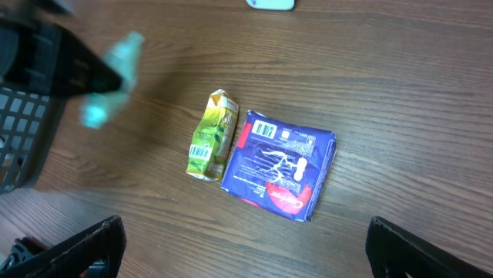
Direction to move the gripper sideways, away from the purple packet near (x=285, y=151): left.
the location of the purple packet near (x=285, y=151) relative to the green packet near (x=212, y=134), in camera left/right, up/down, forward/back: 10.1 cm right, 2.3 cm down and 5.0 cm back
